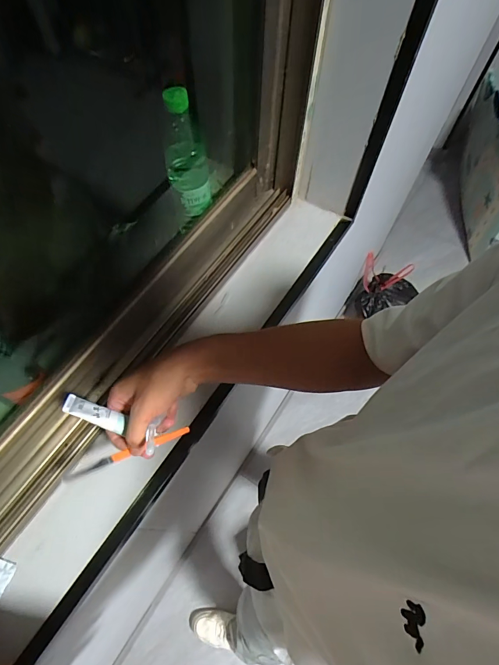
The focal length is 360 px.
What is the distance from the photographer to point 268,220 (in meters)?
0.678

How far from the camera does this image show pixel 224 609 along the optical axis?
43.51 inches

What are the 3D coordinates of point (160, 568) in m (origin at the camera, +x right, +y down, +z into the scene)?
(-0.297, 0.792, 1.065)

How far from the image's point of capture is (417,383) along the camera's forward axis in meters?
0.291

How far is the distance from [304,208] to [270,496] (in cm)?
51.2

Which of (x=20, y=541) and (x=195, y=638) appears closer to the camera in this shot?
(x=20, y=541)

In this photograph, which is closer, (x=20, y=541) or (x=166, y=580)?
(x=20, y=541)

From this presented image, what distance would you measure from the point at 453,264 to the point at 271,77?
174.1 centimetres

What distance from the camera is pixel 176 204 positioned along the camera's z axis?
0.738m

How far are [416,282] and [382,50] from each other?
161.4 centimetres

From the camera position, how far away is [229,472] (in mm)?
1197

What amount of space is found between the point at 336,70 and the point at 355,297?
1.190 m

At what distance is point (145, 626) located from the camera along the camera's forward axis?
3.512 ft

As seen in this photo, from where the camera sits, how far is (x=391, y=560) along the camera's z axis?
0.191 metres

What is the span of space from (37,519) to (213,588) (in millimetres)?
1015

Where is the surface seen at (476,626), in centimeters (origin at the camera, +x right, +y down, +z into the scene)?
(9.6, 12.7, 14.0)

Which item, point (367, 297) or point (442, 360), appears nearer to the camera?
point (442, 360)

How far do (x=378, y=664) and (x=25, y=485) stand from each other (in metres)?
0.430

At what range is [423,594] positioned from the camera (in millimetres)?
167

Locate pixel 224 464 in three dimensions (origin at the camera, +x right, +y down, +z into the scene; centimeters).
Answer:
(-9.0, 45.8, 115.9)

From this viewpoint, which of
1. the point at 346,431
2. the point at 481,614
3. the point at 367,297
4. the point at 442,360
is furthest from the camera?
the point at 367,297

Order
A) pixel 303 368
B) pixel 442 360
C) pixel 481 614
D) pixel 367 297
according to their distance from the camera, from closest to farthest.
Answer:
1. pixel 481 614
2. pixel 442 360
3. pixel 303 368
4. pixel 367 297

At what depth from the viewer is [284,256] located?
648 millimetres
